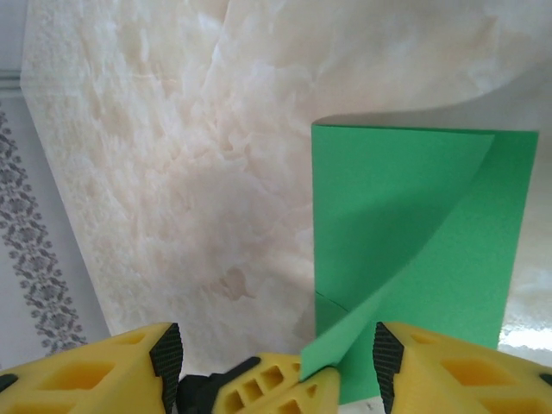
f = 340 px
### Checking: how far is the spot at pixel (199, 67) from my camera right now? Roughly is fine.
Around 9 in

### How long would a straight line from the spot at pixel (424, 82) to the spot at pixel (192, 241) be? Roughly is fine.
Around 9 in

### How much larger is the depth of the spot at pixel (320, 195) than that of the spot at pixel (507, 146)? Roughly is fine.
Around 3 in

### Tell which is farther away: the spot at pixel (53, 137) or the spot at pixel (192, 241).
The spot at pixel (53, 137)

